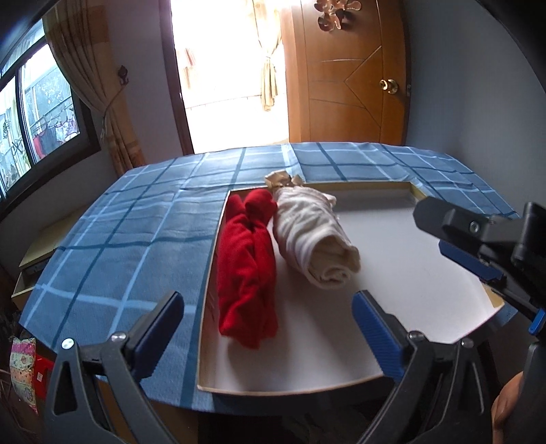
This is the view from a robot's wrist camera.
the red garment at pixel (247,268) - width - 0.043 meters
the red garment at pixel (247,268) camera depth - 0.144 meters
